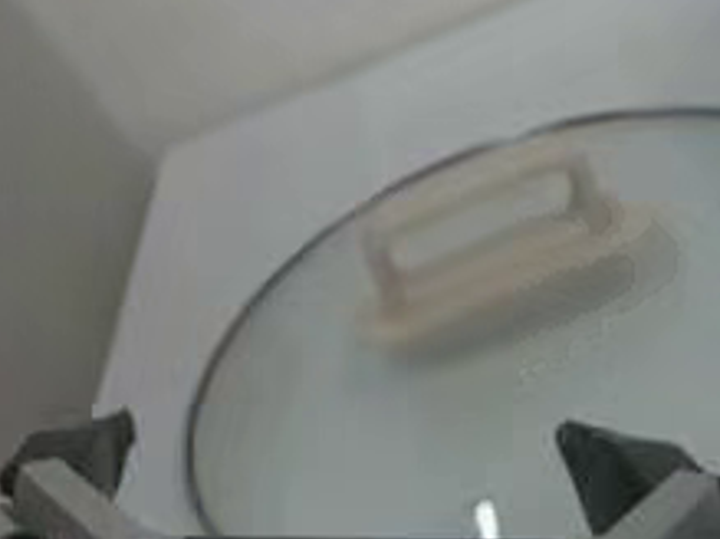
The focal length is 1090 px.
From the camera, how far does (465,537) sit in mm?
349

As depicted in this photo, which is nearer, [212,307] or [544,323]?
[544,323]

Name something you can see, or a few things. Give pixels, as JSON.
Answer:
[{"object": "glass lid", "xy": [567, 320]}]

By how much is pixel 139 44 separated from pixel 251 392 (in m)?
0.317

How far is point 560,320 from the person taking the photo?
413 mm

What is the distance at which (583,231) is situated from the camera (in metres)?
0.395

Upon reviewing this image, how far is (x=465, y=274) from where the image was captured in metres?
0.407

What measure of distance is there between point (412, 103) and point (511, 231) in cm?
22.1

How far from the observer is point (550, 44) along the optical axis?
1.977 feet

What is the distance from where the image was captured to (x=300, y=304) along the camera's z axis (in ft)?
1.602

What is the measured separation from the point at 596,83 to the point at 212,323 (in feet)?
0.741

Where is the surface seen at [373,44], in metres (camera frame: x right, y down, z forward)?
(0.008, -0.145, 0.689)

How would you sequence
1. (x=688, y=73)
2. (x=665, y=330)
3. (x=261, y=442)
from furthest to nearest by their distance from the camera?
1. (x=688, y=73)
2. (x=261, y=442)
3. (x=665, y=330)

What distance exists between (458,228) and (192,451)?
0.139m

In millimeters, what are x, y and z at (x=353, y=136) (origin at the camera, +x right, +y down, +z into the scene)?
(-4, -76, 612)

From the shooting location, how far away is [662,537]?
0.167 m

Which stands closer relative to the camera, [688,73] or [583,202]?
[583,202]

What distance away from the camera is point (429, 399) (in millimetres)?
407
